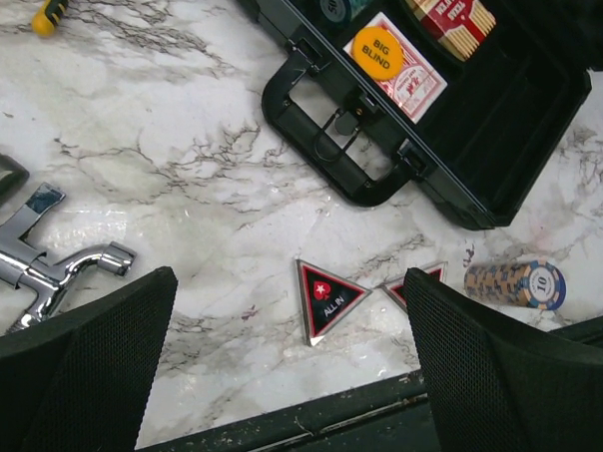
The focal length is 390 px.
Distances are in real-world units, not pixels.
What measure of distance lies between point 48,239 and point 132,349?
0.20m

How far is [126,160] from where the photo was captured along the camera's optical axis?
0.29m

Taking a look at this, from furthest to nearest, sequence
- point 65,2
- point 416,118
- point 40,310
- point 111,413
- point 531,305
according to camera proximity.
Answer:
point 416,118 > point 531,305 > point 65,2 > point 40,310 > point 111,413

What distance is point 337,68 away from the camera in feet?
1.01

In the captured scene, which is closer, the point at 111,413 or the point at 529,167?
the point at 111,413

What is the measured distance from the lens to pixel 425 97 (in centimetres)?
35.2

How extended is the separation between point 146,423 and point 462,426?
9.68 inches

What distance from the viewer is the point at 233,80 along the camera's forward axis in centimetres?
32.4

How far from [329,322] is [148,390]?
0.21m

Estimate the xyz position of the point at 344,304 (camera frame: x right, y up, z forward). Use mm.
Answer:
(36, -65, 322)

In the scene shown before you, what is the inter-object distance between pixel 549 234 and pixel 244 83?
1.155 ft

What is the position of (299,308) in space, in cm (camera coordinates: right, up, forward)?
(-0.2, -6.7, 31.6)

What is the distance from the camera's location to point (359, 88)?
0.31 m

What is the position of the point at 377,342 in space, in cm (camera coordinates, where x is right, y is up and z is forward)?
(6.6, -10.0, 33.4)

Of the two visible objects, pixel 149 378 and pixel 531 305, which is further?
pixel 531 305

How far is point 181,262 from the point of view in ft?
0.96

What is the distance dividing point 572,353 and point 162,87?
31.2 centimetres

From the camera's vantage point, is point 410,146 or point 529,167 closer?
point 410,146

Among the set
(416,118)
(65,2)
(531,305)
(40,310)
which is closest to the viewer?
(40,310)

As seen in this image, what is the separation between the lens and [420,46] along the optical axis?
1.190ft

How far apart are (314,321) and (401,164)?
0.15 metres

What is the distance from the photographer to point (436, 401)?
113mm

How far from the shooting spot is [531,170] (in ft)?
1.17
